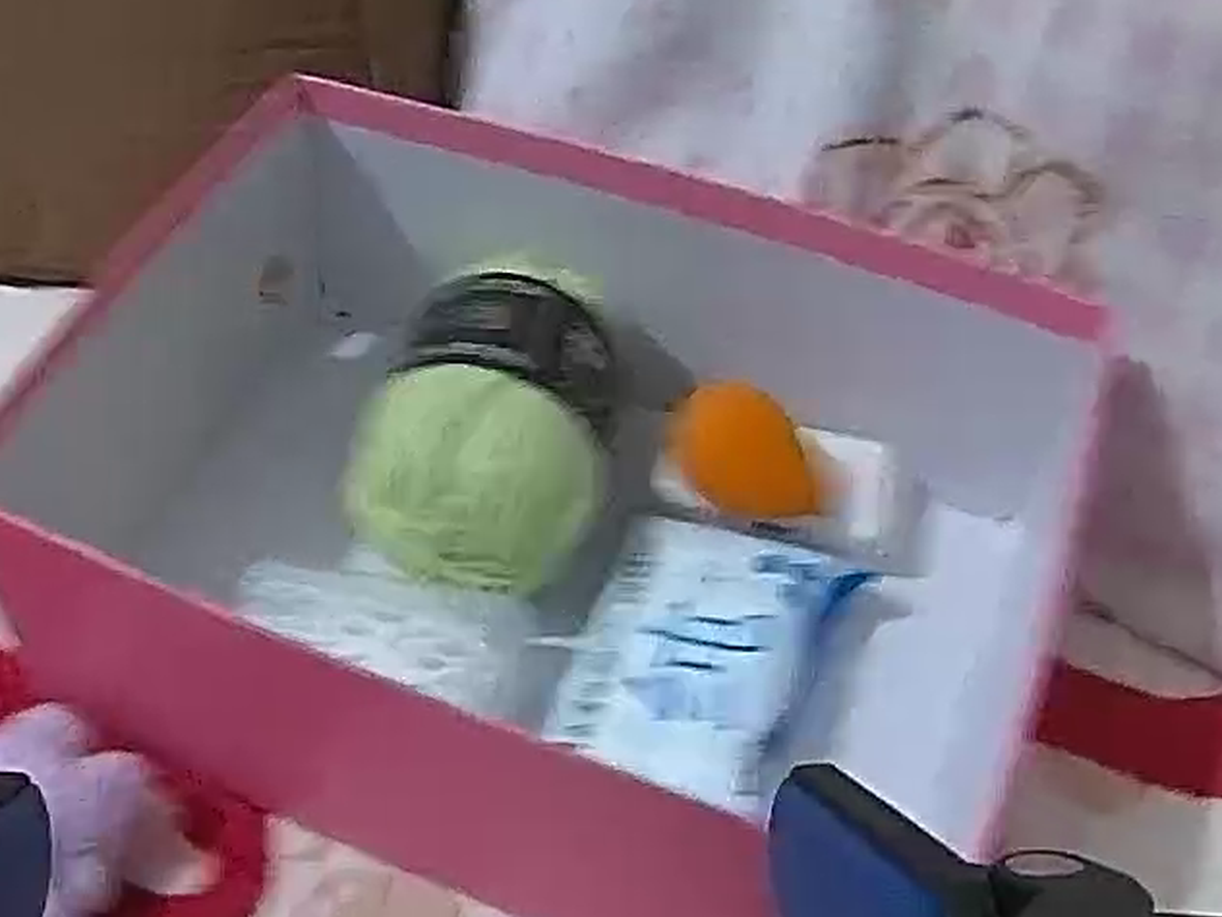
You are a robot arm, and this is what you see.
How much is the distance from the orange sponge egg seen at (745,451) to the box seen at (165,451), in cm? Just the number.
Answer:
19.5
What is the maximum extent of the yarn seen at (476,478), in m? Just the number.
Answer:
0.106
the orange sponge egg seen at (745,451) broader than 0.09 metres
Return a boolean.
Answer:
False
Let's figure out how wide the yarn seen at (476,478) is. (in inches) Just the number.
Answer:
3.0
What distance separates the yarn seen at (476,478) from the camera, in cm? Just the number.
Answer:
42.9
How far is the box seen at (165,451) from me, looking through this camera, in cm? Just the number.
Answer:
49.1
